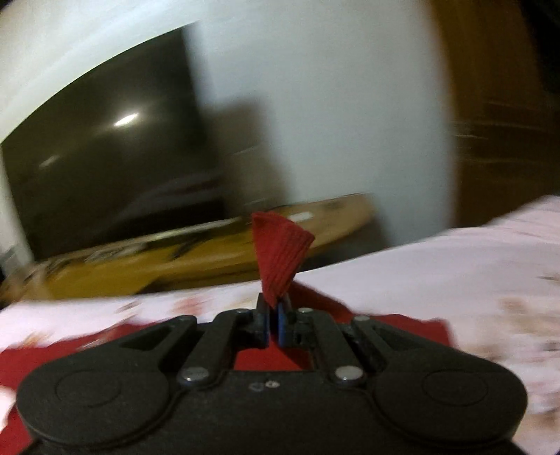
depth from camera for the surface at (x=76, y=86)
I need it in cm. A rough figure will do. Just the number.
62
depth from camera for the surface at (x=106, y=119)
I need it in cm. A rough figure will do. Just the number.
69
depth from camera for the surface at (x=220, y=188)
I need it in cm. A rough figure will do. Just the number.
81
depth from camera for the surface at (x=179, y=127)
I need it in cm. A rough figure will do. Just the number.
73
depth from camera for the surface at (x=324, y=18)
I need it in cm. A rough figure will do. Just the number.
80
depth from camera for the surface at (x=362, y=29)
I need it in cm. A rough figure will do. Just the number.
81
